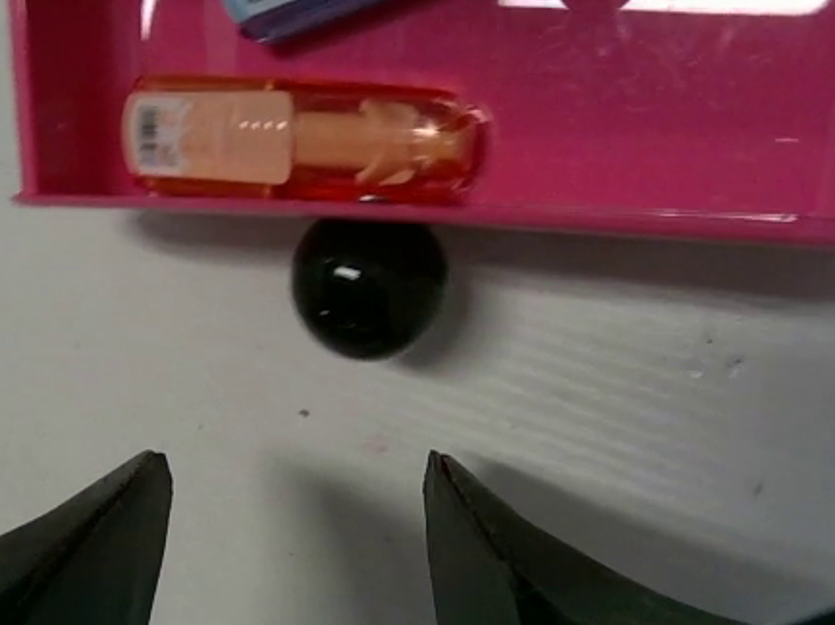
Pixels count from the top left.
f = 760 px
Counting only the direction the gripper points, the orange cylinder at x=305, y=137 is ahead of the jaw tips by 5.5 cm.
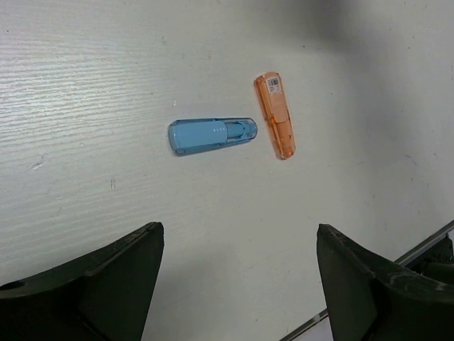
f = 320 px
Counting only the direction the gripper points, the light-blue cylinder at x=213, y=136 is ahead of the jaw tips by 12.7 cm.
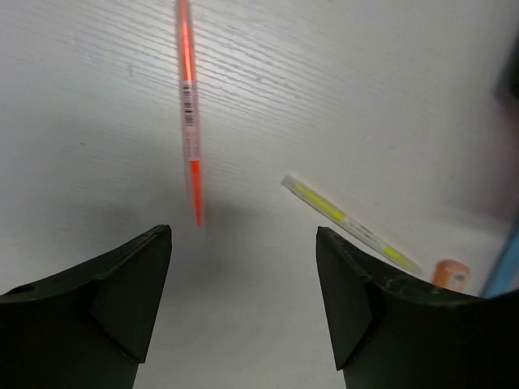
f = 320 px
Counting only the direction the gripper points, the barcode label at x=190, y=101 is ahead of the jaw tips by 9.1 cm.
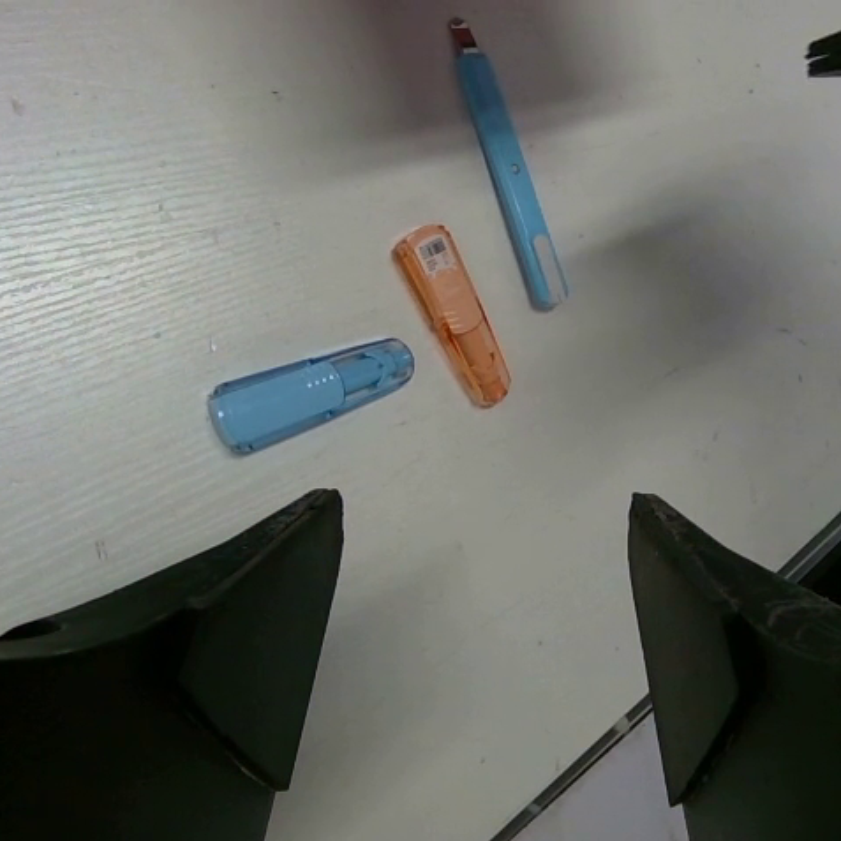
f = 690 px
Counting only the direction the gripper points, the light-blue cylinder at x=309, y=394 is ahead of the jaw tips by 10.0 cm.
